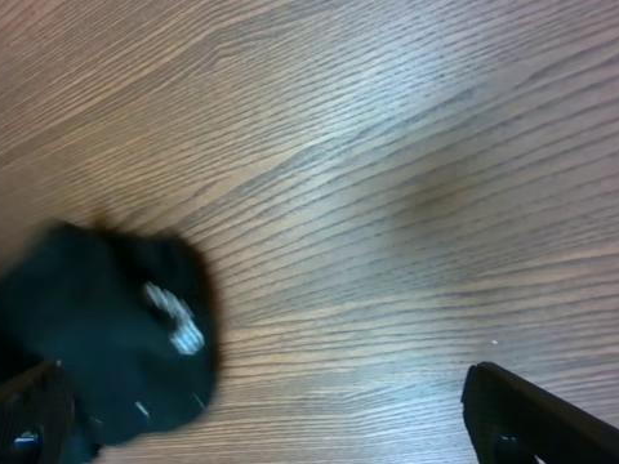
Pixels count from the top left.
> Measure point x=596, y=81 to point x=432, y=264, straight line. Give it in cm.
Close to 14.3cm.
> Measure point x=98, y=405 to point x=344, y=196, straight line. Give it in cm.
Close to 27.9cm.
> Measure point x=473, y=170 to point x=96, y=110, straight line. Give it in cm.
Close to 29.4cm.
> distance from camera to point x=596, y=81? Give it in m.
Approximately 0.257m.
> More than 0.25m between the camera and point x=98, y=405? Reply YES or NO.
YES
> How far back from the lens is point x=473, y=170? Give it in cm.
Roughly 28.1cm from the viewpoint.
